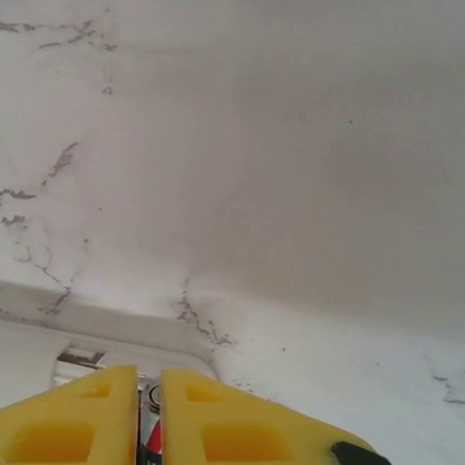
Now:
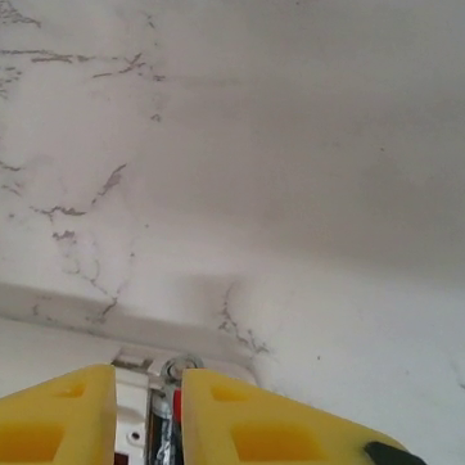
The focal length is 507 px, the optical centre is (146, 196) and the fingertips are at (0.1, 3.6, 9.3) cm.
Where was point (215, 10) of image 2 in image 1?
out of view
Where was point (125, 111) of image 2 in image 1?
[75, 84]
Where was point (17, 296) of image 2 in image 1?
out of view
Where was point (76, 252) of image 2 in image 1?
[26, 238]
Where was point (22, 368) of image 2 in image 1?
out of view
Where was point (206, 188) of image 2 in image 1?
[162, 167]
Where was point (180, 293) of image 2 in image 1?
[136, 281]
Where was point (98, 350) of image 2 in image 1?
[53, 343]
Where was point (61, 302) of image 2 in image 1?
[12, 292]
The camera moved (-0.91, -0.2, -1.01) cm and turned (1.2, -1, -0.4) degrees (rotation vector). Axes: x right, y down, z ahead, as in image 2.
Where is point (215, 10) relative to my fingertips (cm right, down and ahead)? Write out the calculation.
Same point in image 1: out of view, so can't triangulate
Estimated depth: about 12.1 cm
Right of the camera = (x - centre x) * depth / focal length = (215 - 146) * 12.1 / 507 = 1.6 cm
Down from the camera = (y - centre y) * depth / focal length = (10 - 196) * 12.1 / 507 = -4.4 cm
Offset = (right, down, depth) - fingertips = (1.6, -4.4, 12.1) - (0.1, 3.6, 9.3) = (1.5, -8.0, 2.8) cm
Would the fingertips close on that exact spot? no
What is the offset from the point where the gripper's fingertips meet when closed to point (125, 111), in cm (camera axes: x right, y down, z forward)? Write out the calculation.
Same point in image 1: (75, 84)
Lens distortion: small
With the camera's turn undone = (75, 84) rotated by (-1.2, 1, 0.4) degrees = (85, 95)
Parallax in x = 85 - 125 = -40 px
Pixels from centre = 85 - 146 = -61 px
Depth = (focal length * move right - pixels from centre * move ahead) / parallax = (507 * (-0.91) - (-61) * (-1.01)) / (-40) = (-461.37 - 61.61) / (-40) = -522.98 / (-40) = 13.1 cm
Right of the camera = (x - centre x) * depth / focal length = (125 - 146) * 13.1 / 507 = -0.5 cm
Down from the camera = (y - centre y) * depth / focal length = (111 - 196) * 13.1 / 507 = -2.2 cm
Offset = (right, down, depth) - fingertips = (-0.5, -2.2, 13.1) - (0.1, 3.6, 9.3) = (-0.6, -5.8, 3.8) cm
Would the fingertips close on that exact spot? no
